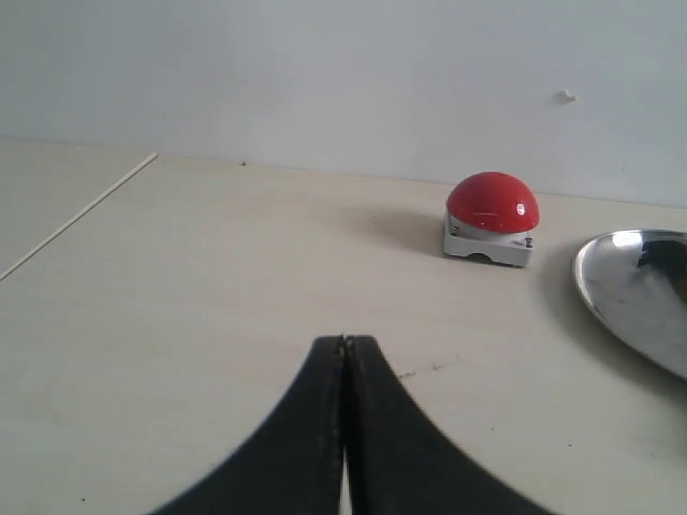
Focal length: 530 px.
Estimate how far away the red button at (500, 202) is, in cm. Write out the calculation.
Physical size: about 8.6 cm
Opposite edges: (447, 202), (536, 202)
Apparent size = 536 - 447 = 89 px
Depth = focal length * physical size / apparent size = 530 * 8.6 / 89 = 51.2 cm
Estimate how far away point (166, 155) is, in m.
0.791
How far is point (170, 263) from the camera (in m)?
0.525
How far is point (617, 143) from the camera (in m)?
0.681
